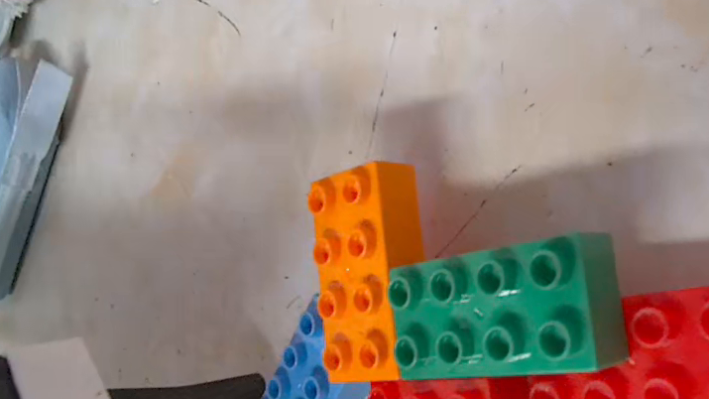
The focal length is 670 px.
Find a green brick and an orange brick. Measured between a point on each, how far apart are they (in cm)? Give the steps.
Green brick: pixel (519, 309), depth ≈ 17.2 cm
Orange brick: pixel (360, 205), depth ≈ 20.9 cm
Offset in the image plane ≈ 5.0 cm
Depth offset = 20.9 - 17.2 = 3.7 cm
Distance = √(offset in the image plane² + depth offset²) = √(5.0² + 3.7²) = 6.2 cm
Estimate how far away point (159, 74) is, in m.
0.37
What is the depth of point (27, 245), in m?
0.50
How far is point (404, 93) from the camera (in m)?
0.25
